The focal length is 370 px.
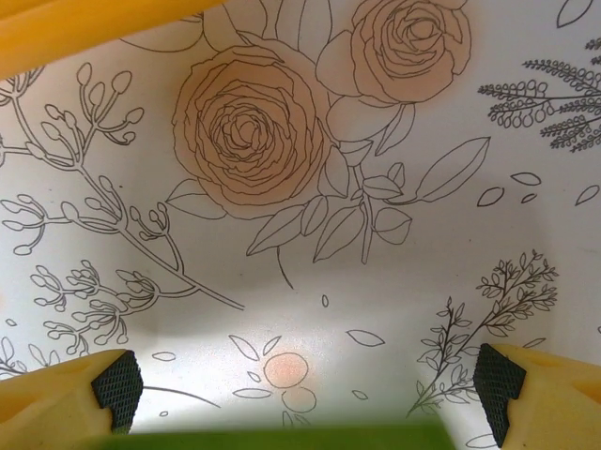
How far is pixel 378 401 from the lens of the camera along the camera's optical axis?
0.101m

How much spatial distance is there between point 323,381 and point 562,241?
0.070 metres

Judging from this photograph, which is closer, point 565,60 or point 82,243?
point 565,60

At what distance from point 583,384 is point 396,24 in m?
0.083

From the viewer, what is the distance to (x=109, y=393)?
0.263 feet

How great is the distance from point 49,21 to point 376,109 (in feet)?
0.257

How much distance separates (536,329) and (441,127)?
0.186 feet

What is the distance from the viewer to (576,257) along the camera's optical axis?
87mm

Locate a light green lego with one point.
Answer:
[282,439]

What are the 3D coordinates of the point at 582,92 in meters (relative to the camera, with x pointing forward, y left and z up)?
(0.079, -0.061, 0.029)

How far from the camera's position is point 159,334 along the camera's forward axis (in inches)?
4.08

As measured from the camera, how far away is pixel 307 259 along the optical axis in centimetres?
9.4

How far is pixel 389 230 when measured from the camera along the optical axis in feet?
0.296

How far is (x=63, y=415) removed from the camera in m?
0.066

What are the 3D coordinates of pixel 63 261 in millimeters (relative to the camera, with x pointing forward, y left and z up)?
(102, 67, -10)

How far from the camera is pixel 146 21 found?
0.279 ft
